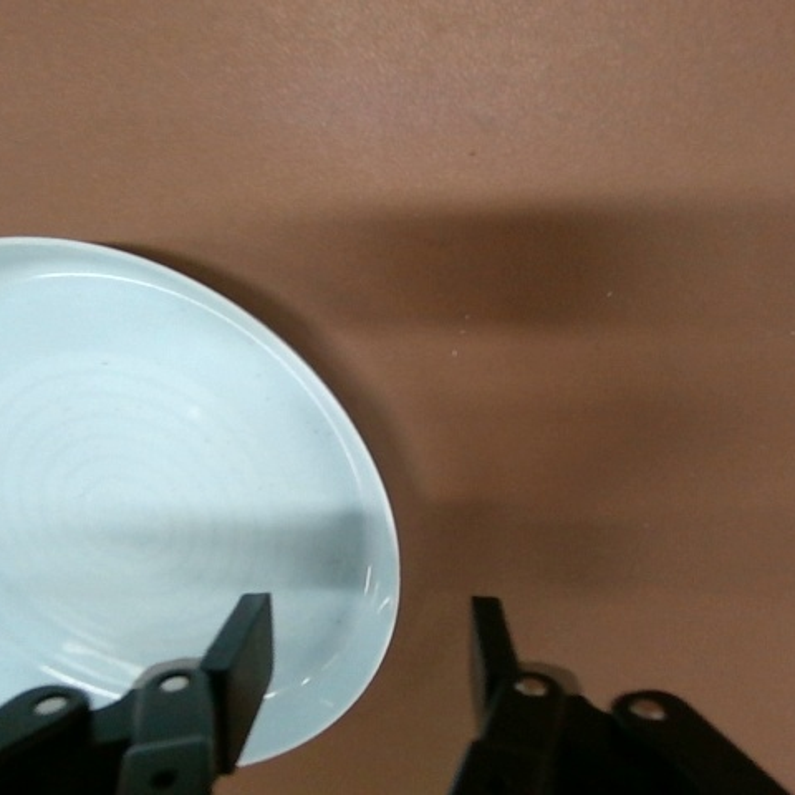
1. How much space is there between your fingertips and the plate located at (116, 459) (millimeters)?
101 millimeters.
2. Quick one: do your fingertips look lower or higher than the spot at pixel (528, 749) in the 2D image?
Higher.
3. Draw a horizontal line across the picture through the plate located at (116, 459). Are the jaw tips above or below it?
Below.
